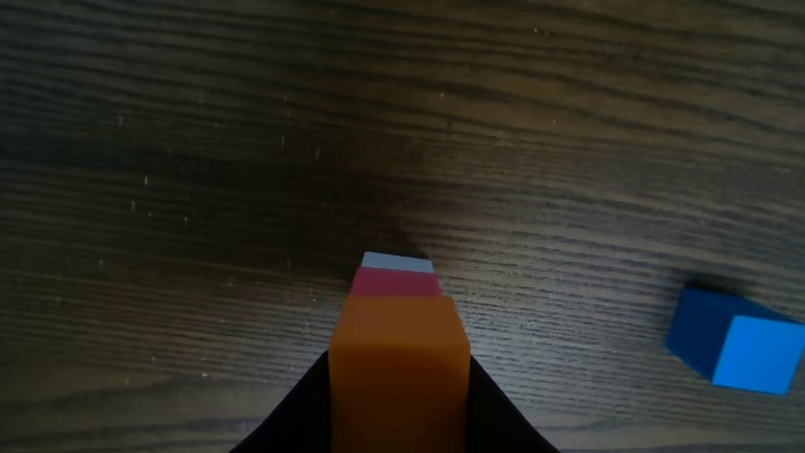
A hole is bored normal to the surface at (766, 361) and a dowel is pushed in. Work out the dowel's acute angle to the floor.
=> 89 degrees
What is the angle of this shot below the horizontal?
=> 80 degrees
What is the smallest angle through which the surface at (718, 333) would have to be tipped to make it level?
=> 89 degrees
